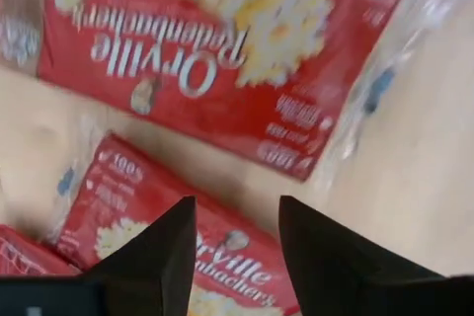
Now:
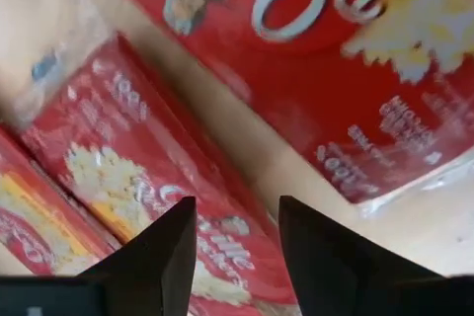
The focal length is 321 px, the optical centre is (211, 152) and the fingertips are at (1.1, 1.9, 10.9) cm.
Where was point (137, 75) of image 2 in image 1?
[129, 151]
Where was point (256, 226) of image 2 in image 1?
[255, 235]
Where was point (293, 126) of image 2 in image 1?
[236, 141]
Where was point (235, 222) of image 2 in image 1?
[236, 237]
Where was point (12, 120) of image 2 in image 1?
[48, 235]
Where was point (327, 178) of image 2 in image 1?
[277, 169]
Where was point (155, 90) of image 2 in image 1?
[143, 156]
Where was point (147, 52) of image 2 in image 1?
[133, 140]
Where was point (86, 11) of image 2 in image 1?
[87, 125]
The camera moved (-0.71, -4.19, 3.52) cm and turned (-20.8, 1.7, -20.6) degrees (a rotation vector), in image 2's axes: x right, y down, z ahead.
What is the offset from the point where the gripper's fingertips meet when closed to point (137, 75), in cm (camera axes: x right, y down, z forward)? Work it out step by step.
Match in image 1: (129, 151)
Lens distortion: small
Without the rotation = (129, 151) rotated by (20.8, -1.7, 20.6) degrees = (140, -4)
Parallax in y = -4 - 75 = -79 px
Pixels from centre = -4 - 152 = -156 px
Depth = (focal length * move down - pixels from centre * move ahead) / parallax = (321 * (-4.19) - (-156) * 3.52) / (-79) = (-1344.99 - (-549.12)) / (-79) = -795.87 / (-79) = 10.1 cm
Right of the camera = (x - centre x) * depth / focal length = (137 - 211) * 10.1 / 321 = -2.3 cm
Down from the camera = (y - centre y) * depth / focal length = (75 - 152) * 10.1 / 321 = -2.4 cm
From the fingertips = (right, down, depth) - fingertips = (-2.3, -2.4, 10.1) - (1.1, 1.9, 10.9) = (-3.4, -4.3, -0.8) cm
Between the fingers? no
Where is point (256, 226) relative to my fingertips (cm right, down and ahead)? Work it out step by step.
Match in image 1: (255, 235)
Lens distortion: small
Without the rotation = (255, 235) rotated by (20.8, -1.7, 20.6) degrees = (234, 127)
Parallax in y = 127 - 226 = -99 px
Pixels from centre = 127 - 152 = -25 px
Depth = (focal length * move down - pixels from centre * move ahead) / parallax = (321 * (-4.19) - (-25) * 3.52) / (-99) = (-1344.99 - (-88)) / (-99) = -1256.99 / (-99) = 12.7 cm
Right of the camera = (x - centre x) * depth / focal length = (256 - 211) * 12.7 / 321 = 1.8 cm
Down from the camera = (y - centre y) * depth / focal length = (226 - 152) * 12.7 / 321 = 2.9 cm
From the fingertips = (right, down, depth) - fingertips = (1.8, 2.9, 12.7) - (1.1, 1.9, 10.9) = (0.7, 1.0, 1.8) cm
Between the fingers? maybe
